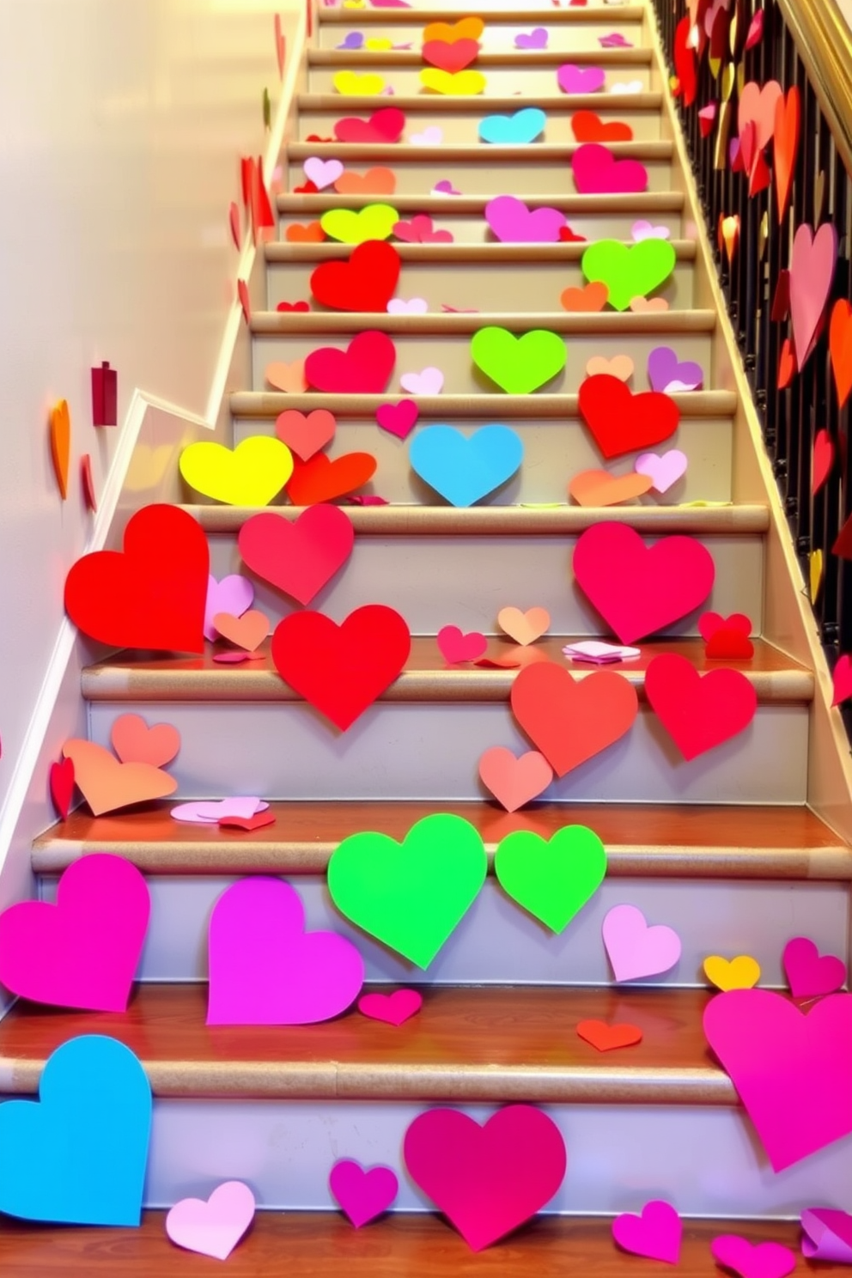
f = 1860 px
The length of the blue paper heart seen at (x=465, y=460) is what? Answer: 0.18 meters
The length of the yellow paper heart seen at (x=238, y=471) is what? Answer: 0.18 meters
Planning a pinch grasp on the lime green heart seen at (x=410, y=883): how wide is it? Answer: 0.19 meters
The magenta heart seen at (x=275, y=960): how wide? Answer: 0.20 meters
